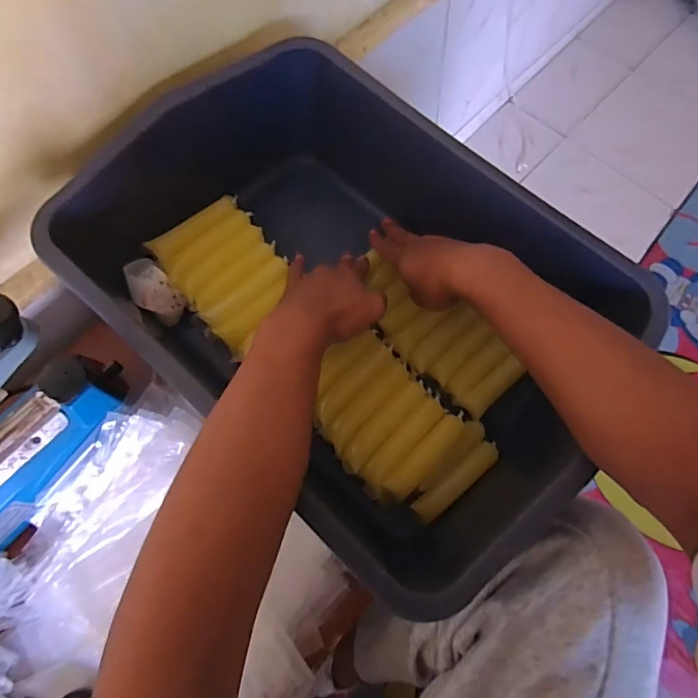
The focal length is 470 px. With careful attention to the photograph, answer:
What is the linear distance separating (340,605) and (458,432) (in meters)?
0.203

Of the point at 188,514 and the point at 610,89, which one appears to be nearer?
the point at 188,514

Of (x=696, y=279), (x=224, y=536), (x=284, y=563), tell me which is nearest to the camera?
(x=224, y=536)

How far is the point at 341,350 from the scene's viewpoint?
48.5cm

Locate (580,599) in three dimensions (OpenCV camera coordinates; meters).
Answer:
(0.177, 0.192, 0.359)

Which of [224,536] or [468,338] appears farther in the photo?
[468,338]

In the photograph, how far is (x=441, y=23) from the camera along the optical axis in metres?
0.741

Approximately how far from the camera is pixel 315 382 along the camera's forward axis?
1.167 feet

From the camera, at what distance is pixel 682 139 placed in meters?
1.128

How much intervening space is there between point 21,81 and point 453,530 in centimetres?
56.2

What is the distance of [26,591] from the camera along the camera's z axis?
43.0cm

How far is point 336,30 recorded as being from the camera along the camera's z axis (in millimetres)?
621

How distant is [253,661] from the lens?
0.424 meters

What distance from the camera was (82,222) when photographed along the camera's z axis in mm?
443

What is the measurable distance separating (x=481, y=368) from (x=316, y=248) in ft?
0.878

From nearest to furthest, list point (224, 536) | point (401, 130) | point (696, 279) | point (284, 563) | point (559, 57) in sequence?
point (224, 536) < point (284, 563) < point (401, 130) < point (696, 279) < point (559, 57)

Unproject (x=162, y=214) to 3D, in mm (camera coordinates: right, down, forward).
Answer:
(-208, -149, 521)

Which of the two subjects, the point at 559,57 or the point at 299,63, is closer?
the point at 299,63

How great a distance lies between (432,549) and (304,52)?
0.522 metres

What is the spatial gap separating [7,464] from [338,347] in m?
0.314

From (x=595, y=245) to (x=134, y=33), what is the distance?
47.5cm

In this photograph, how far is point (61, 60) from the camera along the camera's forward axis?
1.336 feet

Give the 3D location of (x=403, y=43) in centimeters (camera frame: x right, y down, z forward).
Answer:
(8.2, -45.5, 69.9)
